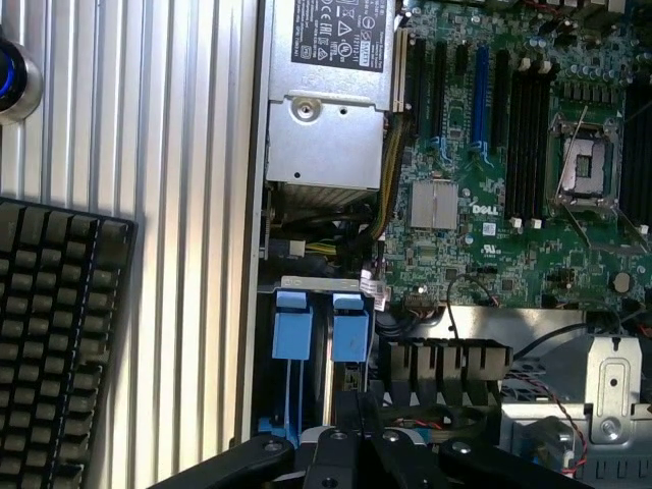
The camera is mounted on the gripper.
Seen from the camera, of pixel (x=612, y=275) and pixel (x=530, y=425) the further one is pixel (x=612, y=275).
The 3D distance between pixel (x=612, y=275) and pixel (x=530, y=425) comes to 20.5 cm.
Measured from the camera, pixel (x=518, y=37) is 37.7 cm away.
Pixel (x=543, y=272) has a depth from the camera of 38.7 cm.
